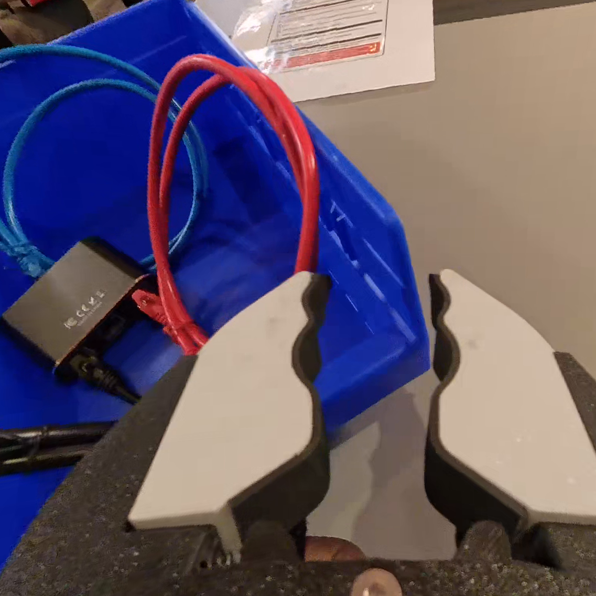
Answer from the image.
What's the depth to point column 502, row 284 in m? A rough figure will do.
The camera is 0.21 metres from point column 502, row 284.
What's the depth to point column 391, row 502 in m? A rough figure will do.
The camera is 0.17 metres from point column 391, row 502.
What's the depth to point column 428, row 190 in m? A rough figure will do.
The camera is 0.27 metres from point column 428, row 190.
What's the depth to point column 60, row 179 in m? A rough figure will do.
The camera is 0.34 metres from point column 60, row 179.
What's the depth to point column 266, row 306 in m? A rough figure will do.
The camera is 0.11 metres from point column 266, row 306.
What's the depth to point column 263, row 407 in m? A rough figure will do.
The camera is 0.08 metres from point column 263, row 407.
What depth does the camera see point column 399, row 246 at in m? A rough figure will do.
The depth is 0.13 metres.
